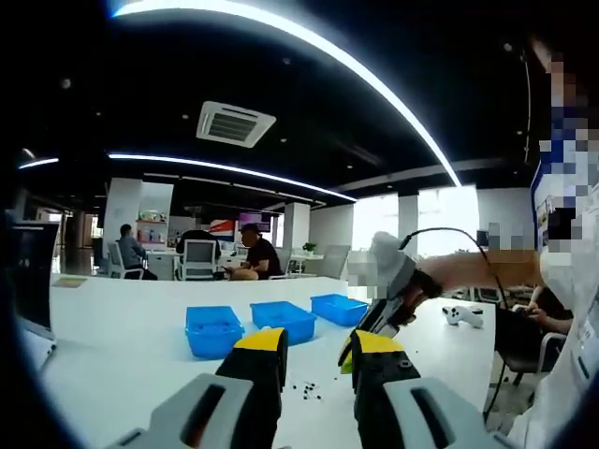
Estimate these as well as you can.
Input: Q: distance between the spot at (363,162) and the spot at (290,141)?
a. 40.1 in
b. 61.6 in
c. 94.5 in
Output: b.
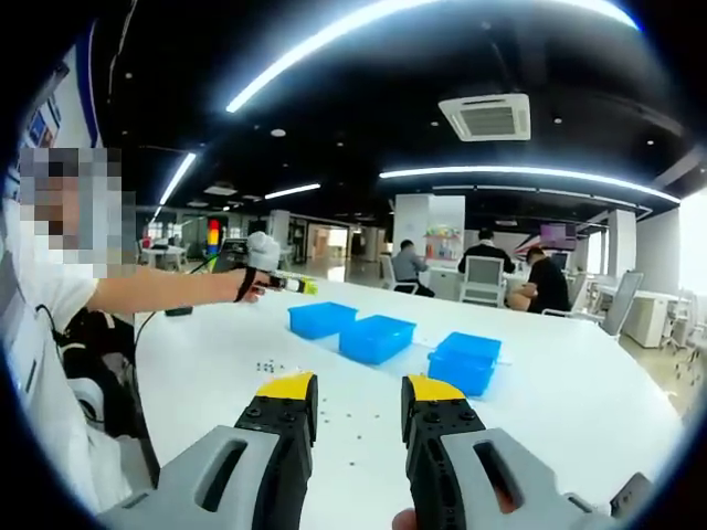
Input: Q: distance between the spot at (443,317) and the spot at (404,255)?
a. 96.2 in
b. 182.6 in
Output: a.
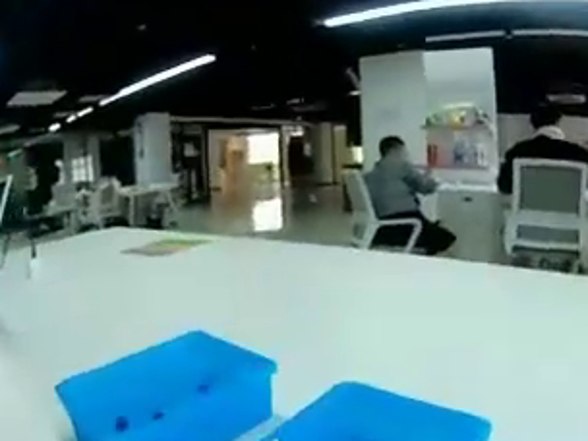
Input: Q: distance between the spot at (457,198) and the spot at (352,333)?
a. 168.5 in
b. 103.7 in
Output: b.
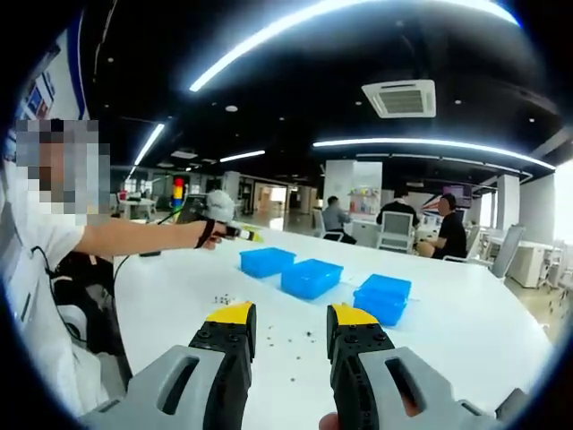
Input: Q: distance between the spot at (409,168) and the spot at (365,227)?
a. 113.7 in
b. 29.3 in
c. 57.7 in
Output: a.
